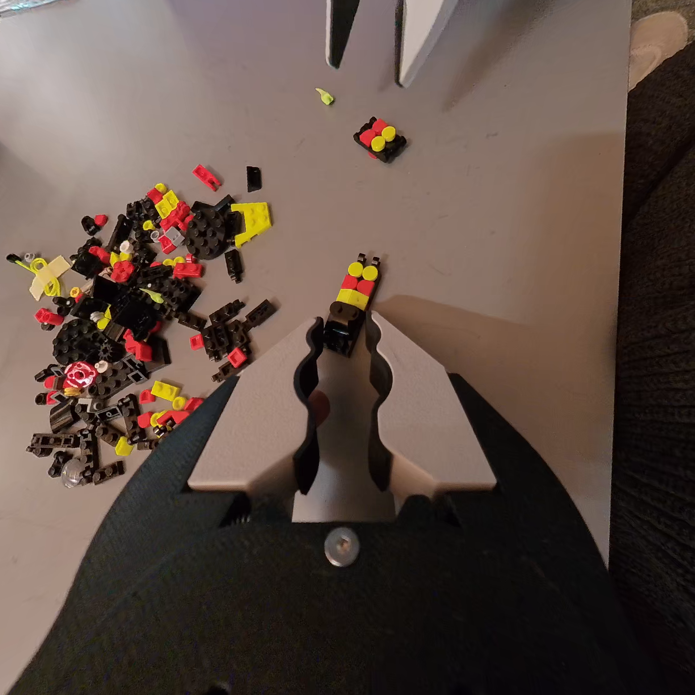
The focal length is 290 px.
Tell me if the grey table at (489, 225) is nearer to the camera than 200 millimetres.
Yep.
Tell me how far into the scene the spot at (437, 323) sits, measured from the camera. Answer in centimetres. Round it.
15 centimetres.
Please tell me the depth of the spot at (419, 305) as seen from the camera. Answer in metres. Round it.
0.15 metres.
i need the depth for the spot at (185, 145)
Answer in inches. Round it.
8 inches.
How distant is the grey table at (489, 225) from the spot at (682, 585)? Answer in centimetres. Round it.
15 centimetres.
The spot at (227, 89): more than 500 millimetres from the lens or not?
Nope.
